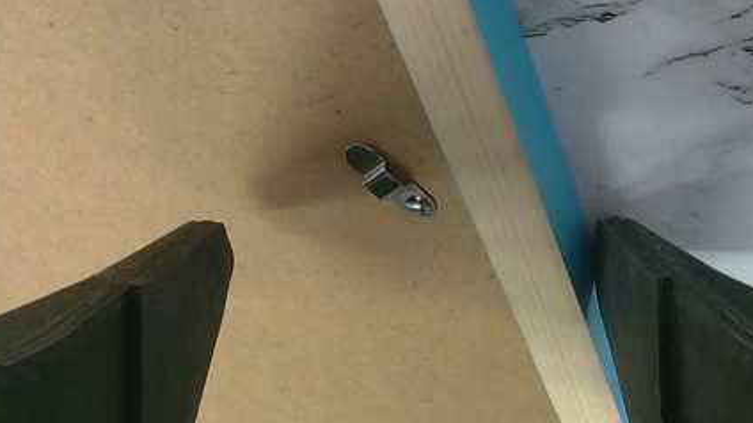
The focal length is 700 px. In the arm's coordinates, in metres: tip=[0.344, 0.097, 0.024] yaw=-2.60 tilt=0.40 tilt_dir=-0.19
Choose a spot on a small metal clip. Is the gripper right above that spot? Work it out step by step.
Small metal clip: at (364, 157)
Going straight down, the gripper lands at: (417, 218)
Gap right in the image ≈ -0.011 m
Gap up in the image ≈ 0.015 m
Image right, in the arm's axes = (cos(yaw), sin(yaw)) = (cos(-2.60), sin(-2.60)) = (-0.857, -0.516)
Image up, in the arm's axes = (-sin(yaw), cos(yaw)) = (0.516, -0.857)
Move = gap right × image right + gap up × image up = -0.011 × (-0.857, -0.516) + 0.015 × (0.516, -0.857) = (0.017, -0.007) m
New position = tip + move = (0.344, 0.097) + (0.017, -0.007) = (0.361, 0.090) m
Length of the move = √(0.017² + (-0.007)²) = 0.018 m
Lined up (within 0.02 m)? 0.018 < 0.02, so yes
